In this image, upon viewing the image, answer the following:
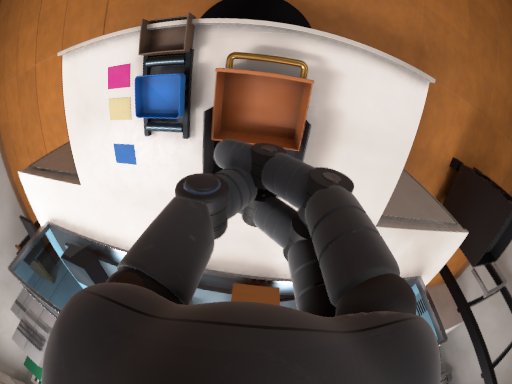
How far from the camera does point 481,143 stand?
3.740 feet

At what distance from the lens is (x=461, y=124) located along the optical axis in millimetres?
1106

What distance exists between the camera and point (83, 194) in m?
0.664

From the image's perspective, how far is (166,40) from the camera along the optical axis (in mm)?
382

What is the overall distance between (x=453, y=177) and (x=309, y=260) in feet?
7.869

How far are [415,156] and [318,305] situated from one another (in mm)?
1868

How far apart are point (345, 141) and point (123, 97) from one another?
64.8 cm

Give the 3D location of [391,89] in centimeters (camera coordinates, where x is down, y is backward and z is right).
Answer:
(-27.7, -41.5, 36.6)

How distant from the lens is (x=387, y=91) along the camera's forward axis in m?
0.420

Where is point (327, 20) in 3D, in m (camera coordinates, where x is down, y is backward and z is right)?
(-1.087, -0.910, 0.453)

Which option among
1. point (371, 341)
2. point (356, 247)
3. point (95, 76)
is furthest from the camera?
point (95, 76)

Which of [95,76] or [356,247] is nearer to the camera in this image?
[356,247]

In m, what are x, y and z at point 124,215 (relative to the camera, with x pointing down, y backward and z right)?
(0.095, -0.702, -0.533)

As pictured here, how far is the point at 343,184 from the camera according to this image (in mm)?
87

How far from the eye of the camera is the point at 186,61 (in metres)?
0.403

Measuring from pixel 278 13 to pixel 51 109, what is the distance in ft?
7.555

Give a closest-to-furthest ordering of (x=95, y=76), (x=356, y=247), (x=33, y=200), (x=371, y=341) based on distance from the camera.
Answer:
(x=371, y=341) → (x=356, y=247) → (x=95, y=76) → (x=33, y=200)

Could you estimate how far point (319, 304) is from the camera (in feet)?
0.224

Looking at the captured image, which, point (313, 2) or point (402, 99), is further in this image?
point (313, 2)

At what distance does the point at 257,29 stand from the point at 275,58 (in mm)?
115

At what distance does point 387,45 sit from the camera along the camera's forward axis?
3.054 feet

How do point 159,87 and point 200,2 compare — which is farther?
point 200,2

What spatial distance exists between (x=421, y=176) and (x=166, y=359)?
6.822ft
